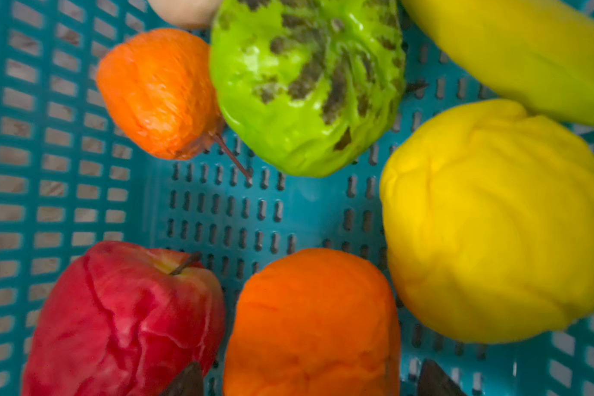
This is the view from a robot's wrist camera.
If someone who confuses left with right were asked to point at the object on the right here, which would they point at, the small orange at (x=155, y=86) or the yellow banana at (x=557, y=61)?
the small orange

From the camera's view, if the gripper moved a little rightward, would the space between it and the yellow banana at (x=557, y=61) get larger or smaller?
smaller

Suppose a grasp at the current spot misses the small orange at (x=155, y=86). Seen from the camera, which side of the small orange at (x=155, y=86) did the empty grasp land on, right or left?
right

